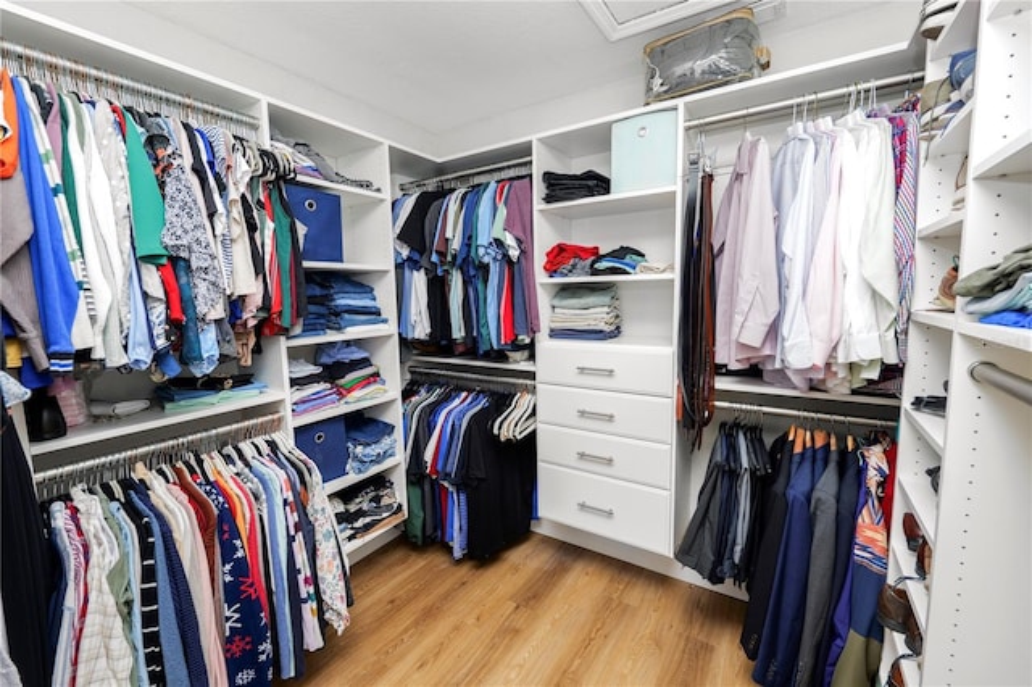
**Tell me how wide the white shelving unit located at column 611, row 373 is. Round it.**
About 0.6 meters.

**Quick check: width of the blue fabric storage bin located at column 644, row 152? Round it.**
About 0.3 meters.

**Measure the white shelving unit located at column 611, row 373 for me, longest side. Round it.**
About 1.8 meters.

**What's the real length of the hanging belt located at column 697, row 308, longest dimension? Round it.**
About 1.1 meters.

